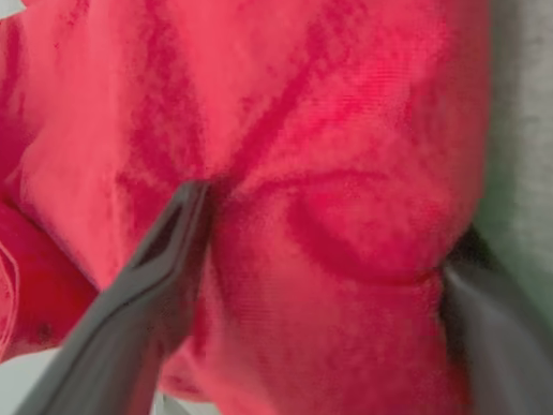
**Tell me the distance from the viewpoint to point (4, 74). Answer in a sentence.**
The depth of point (4, 74) is 7.7 inches.

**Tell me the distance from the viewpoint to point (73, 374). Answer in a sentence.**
The depth of point (73, 374) is 2.7 inches.

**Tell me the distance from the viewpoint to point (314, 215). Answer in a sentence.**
The depth of point (314, 215) is 3.7 inches.

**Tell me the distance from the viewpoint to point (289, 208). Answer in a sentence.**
The depth of point (289, 208) is 3.7 inches.

